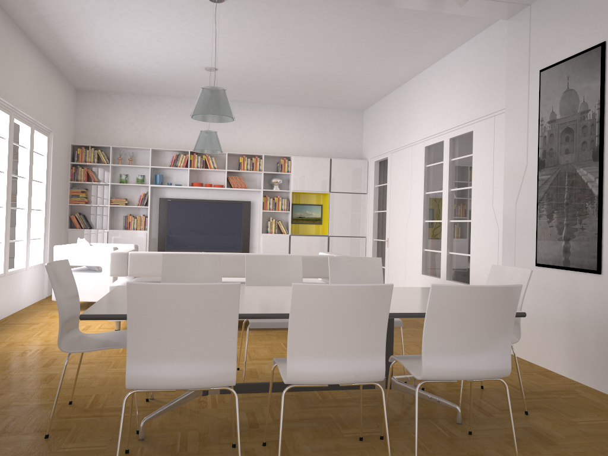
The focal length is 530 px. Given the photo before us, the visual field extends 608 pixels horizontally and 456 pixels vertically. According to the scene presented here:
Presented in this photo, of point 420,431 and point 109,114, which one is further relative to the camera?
point 109,114

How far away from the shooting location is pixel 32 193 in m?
7.26

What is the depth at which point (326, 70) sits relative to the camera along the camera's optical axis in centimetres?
784

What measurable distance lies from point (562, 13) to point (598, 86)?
2.83 feet

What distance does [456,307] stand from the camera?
8.17ft

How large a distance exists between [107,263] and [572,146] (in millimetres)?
5463

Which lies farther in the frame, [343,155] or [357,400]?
[343,155]

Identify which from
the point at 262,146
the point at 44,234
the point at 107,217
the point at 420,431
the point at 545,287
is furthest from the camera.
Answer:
the point at 262,146

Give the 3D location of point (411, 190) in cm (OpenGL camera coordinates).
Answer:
(163, 41, -803)

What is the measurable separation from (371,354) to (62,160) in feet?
25.0

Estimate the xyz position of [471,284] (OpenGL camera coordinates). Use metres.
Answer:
(1.97, -0.79, -6.18)

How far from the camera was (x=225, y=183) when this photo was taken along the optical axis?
31.4 feet

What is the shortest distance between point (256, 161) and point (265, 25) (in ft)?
12.7

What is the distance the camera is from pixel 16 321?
19.7 feet

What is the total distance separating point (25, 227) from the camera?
6.91 meters

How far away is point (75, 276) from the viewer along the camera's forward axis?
676 cm

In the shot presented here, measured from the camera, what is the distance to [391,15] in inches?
226

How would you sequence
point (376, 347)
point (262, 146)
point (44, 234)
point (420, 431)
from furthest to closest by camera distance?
point (262, 146)
point (44, 234)
point (420, 431)
point (376, 347)

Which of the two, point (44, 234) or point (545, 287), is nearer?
point (545, 287)

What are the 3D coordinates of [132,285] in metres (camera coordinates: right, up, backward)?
(-0.71, -0.29, -2.19)

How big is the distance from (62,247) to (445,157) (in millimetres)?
5107

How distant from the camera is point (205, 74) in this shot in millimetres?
8221

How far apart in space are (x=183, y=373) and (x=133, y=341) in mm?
254
